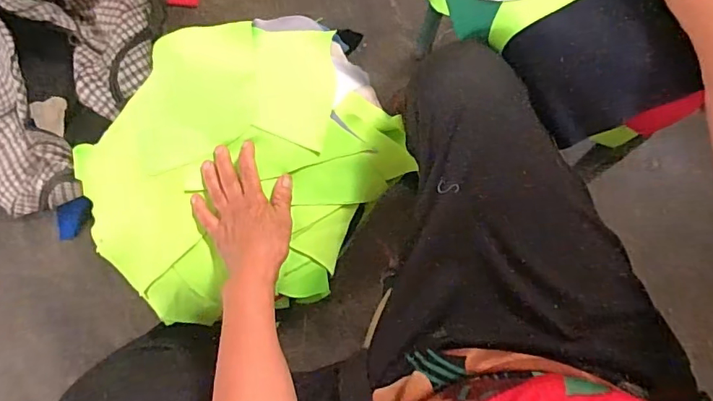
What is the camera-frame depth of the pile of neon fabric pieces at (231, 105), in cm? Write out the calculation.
Edge pixels: (74, 170), (416, 170)
True span across the view ≈ 42.2 cm
Span in pixels = 416 − 74 = 342 px
Focal length ≈ 490 px
Distance = focal length × true span ÷ span in pixels = 490 × 42.2 ÷ 342 = 60.5 cm
